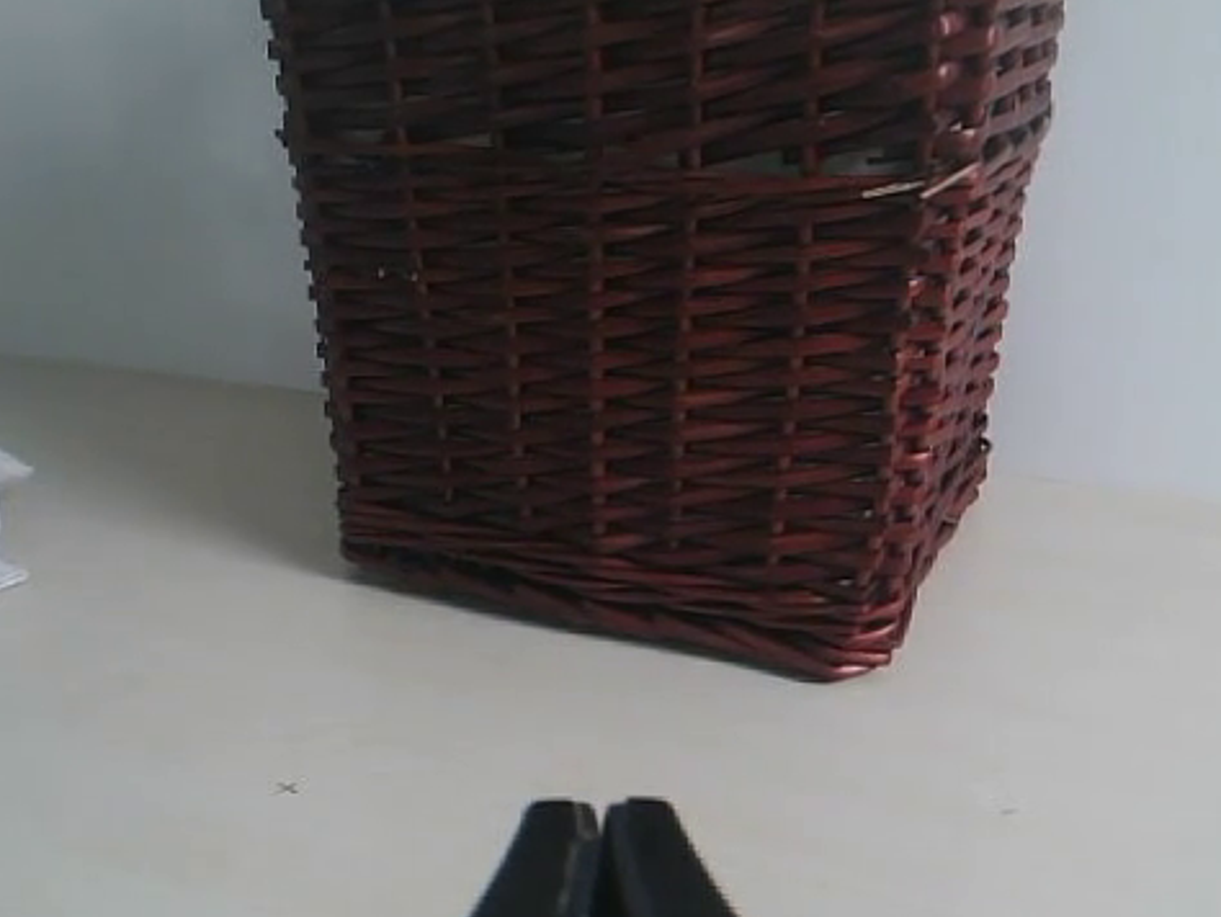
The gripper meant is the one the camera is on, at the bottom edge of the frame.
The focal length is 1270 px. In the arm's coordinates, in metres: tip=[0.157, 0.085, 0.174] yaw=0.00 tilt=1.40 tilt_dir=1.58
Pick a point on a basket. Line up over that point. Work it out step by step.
Basket: pixel (663, 235)
Where the gripper would land: below the picture
Offset right in the picture ≈ 0.026 m
Offset up in the picture ≈ 0.359 m
Picture right, in the arm's axes = (cos(yaw), sin(yaw)) = (cos(0.00), sin(0.00)) = (1.000, 0.000)
Picture up, in the arm's axes = (-sin(yaw), cos(yaw)) = (0.000, 1.000)
Move = offset right · picture right + offset up · picture up = 0.026 · (1.000, 0.000) + 0.359 · (0.000, 1.000) = (0.026, 0.359) m
New position = tip + move = (0.157, 0.085) + (0.026, 0.359) = (0.183, 0.444) m
Length of the move = √(0.026² + 0.359²) = 0.360 m
Already lined up (within 0.02 m)? 0.360 ≥ 0.02, so no
